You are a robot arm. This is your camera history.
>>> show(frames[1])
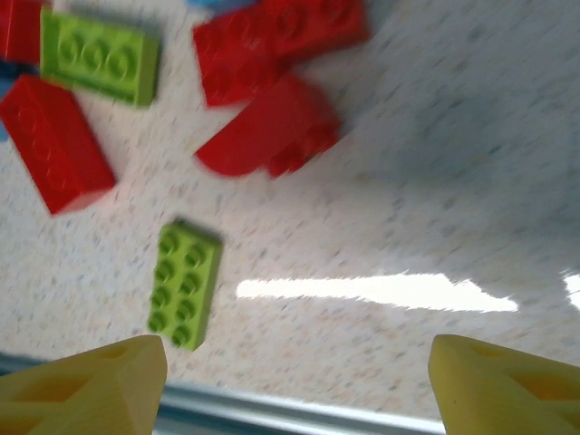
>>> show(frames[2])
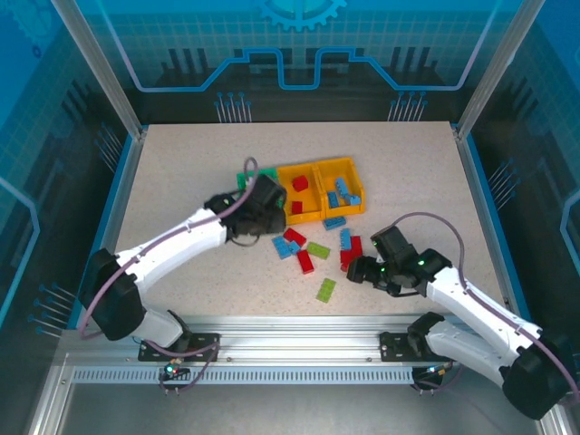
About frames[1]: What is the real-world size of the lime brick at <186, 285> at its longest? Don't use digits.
Six centimetres.

